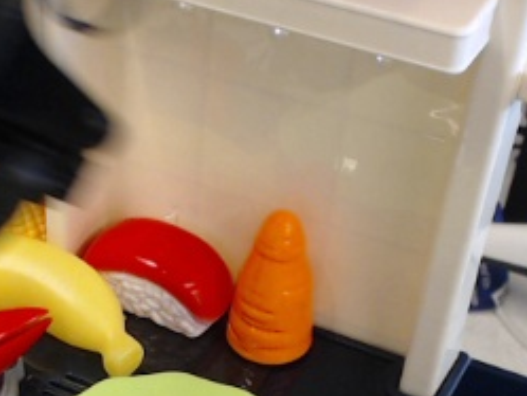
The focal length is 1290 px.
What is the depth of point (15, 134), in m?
0.35
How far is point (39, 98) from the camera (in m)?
0.34
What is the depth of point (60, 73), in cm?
34.5
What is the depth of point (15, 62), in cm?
34.1
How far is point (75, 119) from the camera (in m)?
0.34
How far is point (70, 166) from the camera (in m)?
0.35
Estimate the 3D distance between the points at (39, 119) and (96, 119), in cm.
1.6
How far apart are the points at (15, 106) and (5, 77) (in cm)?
1.0
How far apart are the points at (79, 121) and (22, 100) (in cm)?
1.6
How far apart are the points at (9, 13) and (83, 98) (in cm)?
4.0
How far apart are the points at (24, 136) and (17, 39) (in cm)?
2.6
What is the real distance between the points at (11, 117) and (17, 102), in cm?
2.1
